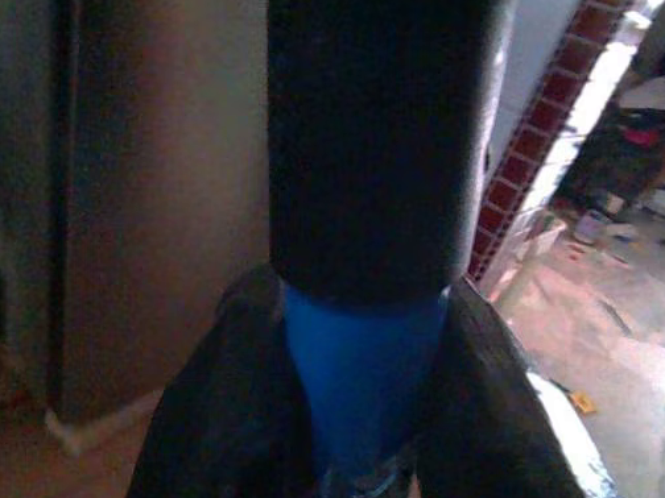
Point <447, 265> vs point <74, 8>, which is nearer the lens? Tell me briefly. Should be point <447, 265>.
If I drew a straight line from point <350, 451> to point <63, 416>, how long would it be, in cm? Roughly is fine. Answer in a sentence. It's about 92 cm.
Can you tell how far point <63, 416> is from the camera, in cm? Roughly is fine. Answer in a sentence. I'd estimate 85 cm.
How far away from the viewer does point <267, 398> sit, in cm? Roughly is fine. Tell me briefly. About 6 cm from the camera.
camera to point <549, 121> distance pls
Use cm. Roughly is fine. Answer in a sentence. The camera is 89 cm from point <549, 121>.
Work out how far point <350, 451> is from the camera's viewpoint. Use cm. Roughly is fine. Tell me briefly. Maybe 7 cm.
